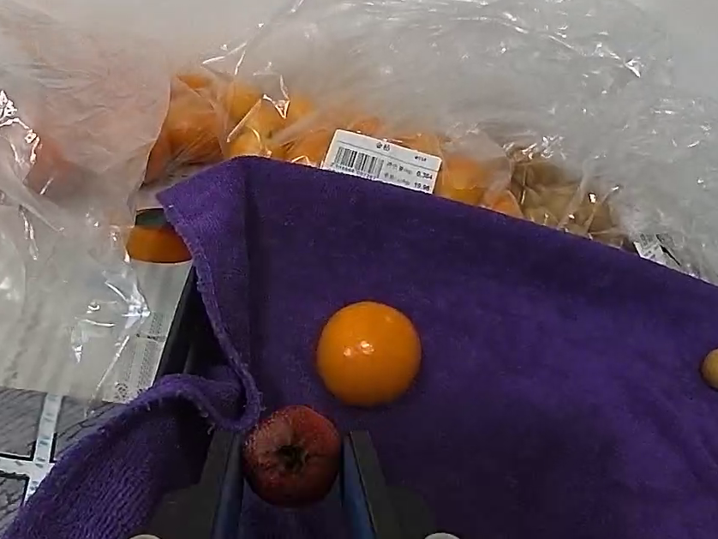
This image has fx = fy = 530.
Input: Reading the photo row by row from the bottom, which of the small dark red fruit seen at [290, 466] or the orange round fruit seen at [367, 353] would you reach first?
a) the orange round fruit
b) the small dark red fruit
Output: b
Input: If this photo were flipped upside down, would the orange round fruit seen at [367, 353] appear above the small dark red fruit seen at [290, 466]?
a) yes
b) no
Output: b
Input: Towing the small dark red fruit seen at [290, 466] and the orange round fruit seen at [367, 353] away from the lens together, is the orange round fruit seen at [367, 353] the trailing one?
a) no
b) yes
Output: a
